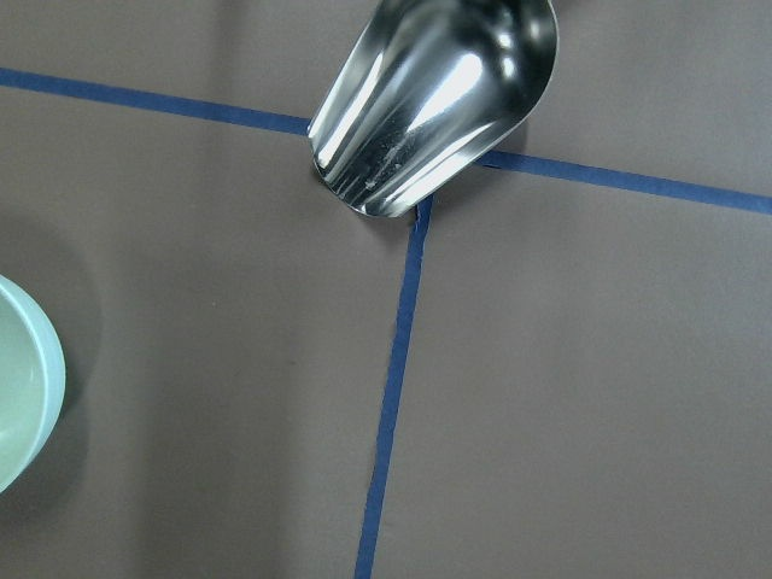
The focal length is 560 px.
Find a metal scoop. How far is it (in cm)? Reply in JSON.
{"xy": [440, 77], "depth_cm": 30.2}
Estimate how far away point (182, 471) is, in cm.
33.3
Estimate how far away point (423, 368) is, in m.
0.333
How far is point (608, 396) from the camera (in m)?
0.336
